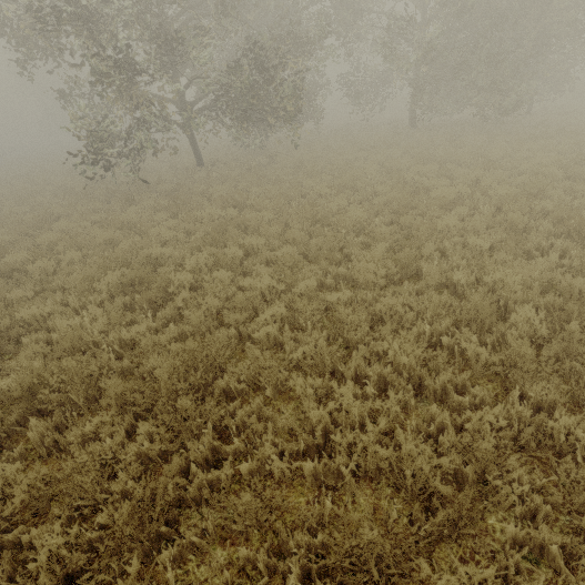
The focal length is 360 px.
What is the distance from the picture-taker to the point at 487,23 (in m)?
17.1

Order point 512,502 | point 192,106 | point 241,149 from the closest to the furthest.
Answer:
point 512,502
point 192,106
point 241,149

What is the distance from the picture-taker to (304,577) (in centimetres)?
290

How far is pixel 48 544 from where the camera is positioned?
308cm

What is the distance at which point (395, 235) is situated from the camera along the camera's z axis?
27.4 feet

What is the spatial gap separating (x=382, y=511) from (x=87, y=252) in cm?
985

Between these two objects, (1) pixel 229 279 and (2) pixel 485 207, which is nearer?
(1) pixel 229 279

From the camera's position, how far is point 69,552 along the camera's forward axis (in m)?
3.20

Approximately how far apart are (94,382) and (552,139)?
19501mm

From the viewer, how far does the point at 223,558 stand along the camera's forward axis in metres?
3.00

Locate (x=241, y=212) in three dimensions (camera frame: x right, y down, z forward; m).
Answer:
(-1.62, -2.59, 11.64)

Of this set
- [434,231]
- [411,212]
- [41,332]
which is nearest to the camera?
[41,332]

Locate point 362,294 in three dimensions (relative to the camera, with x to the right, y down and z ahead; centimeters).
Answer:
(119, 4, 592)

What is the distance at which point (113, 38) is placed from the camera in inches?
517

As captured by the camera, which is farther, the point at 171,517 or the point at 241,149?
the point at 241,149

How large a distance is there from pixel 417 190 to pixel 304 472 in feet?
33.3

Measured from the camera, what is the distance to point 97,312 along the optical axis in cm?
669

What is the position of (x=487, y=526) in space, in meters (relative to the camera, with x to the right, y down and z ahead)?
(1.70, 2.03, 2.98)

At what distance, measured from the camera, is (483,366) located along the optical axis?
431cm

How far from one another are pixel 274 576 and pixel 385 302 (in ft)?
11.4

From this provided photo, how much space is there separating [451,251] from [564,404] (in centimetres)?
385

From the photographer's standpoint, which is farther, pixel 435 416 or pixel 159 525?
pixel 435 416

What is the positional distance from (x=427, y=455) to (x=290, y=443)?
4.45 feet
